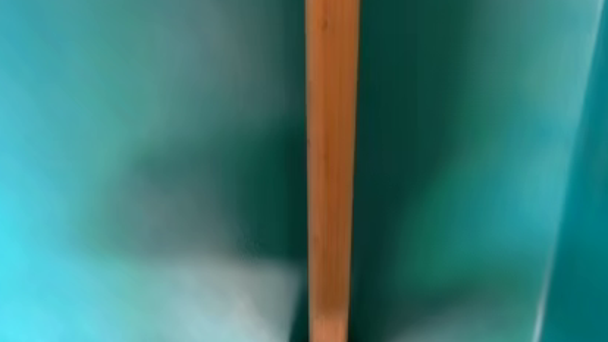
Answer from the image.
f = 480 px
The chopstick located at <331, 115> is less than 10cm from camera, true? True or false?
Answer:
True.
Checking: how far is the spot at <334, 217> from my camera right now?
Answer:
I'd estimate 7.5cm.
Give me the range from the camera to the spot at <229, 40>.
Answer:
Maybe 7.0cm.
